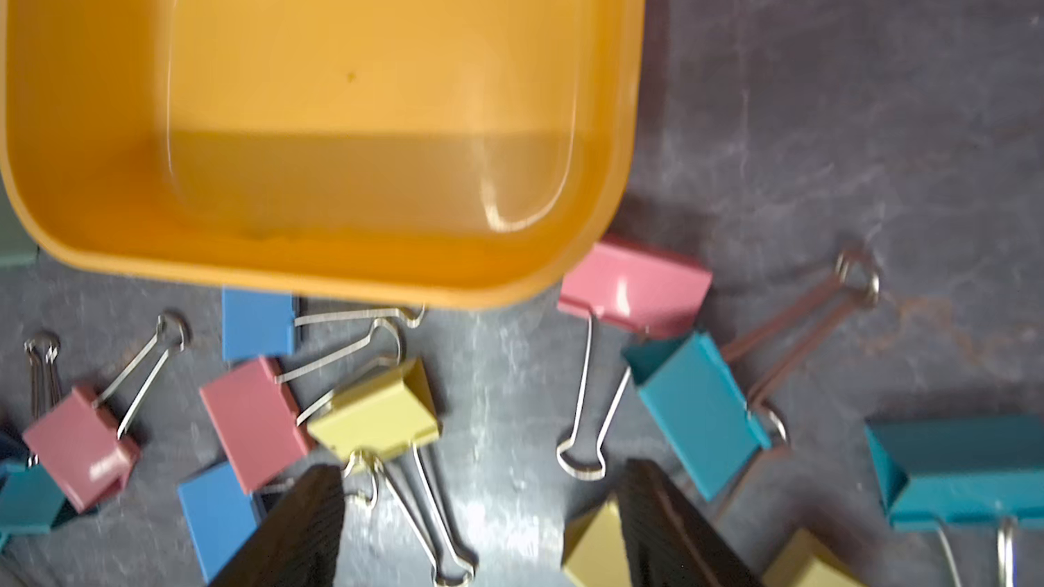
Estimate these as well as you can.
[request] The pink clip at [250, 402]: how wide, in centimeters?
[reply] 3.8 centimeters
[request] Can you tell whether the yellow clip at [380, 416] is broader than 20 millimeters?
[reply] yes
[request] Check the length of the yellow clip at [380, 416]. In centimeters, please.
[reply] 5.5 centimeters
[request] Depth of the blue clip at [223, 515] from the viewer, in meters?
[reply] 0.229 meters
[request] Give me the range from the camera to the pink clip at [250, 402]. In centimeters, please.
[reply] 23.0 centimeters
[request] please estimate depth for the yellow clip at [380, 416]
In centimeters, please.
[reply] 20.5 centimeters
